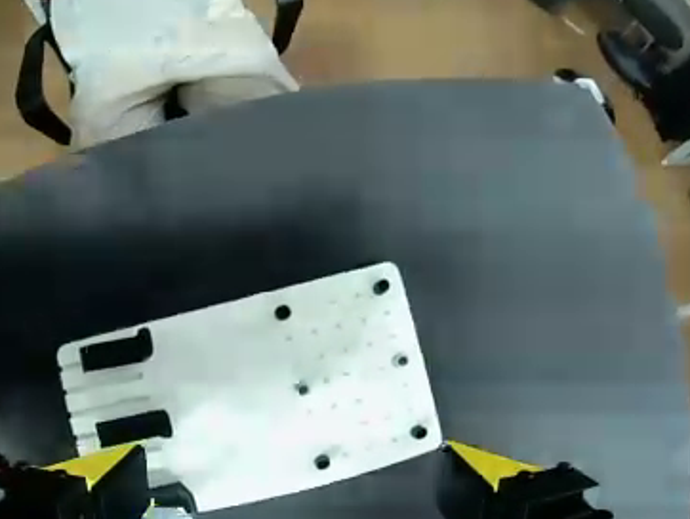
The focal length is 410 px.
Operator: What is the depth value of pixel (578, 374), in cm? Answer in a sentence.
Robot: The camera is separated from pixel (578, 374) by 34.2 centimetres.
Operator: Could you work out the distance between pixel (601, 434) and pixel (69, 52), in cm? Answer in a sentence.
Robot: Measured point to point, pixel (601, 434) and pixel (69, 52) are 106.0 centimetres apart.
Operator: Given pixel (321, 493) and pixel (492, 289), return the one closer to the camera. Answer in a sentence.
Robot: Looking at pixel (321, 493) and pixel (492, 289), what sits nearer the lens is pixel (321, 493).
